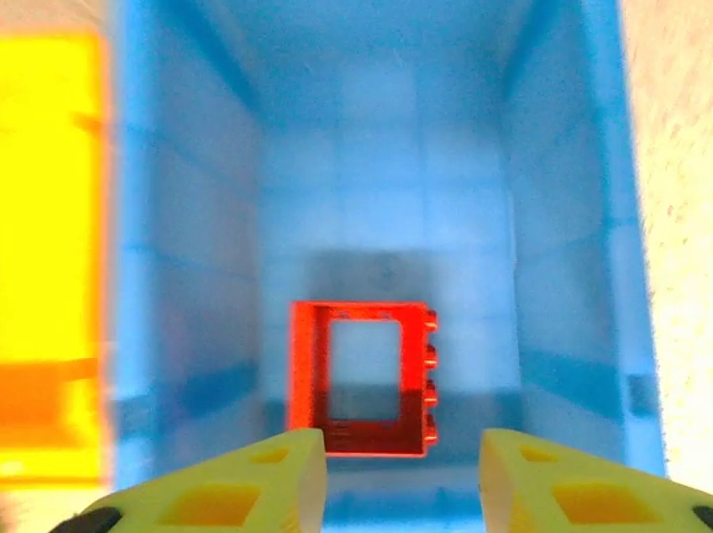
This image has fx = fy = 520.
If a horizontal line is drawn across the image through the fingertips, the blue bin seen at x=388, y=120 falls above it.
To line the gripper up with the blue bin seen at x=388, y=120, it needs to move 0.6 centimetres left.
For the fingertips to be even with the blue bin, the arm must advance 19.9 centimetres.
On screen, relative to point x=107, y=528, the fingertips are higher.
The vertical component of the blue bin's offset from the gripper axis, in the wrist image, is 2.1 centimetres up.
